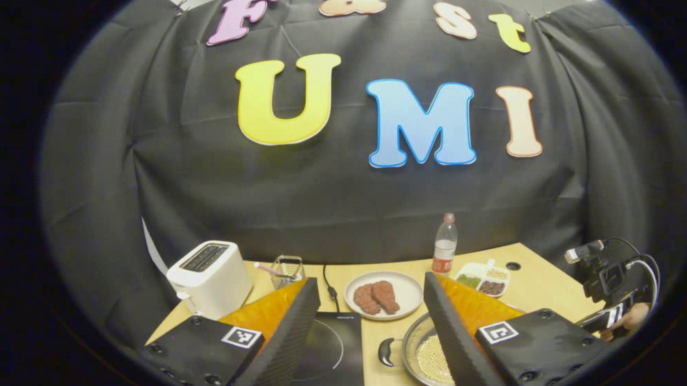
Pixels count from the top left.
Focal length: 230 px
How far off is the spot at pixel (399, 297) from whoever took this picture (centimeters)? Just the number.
51.2
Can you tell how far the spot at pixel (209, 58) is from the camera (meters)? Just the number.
0.562
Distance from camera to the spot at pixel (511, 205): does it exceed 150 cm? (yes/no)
no
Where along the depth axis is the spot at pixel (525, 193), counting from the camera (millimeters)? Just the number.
605
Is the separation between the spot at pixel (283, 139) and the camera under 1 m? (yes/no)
yes
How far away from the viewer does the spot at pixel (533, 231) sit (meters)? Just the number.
0.645
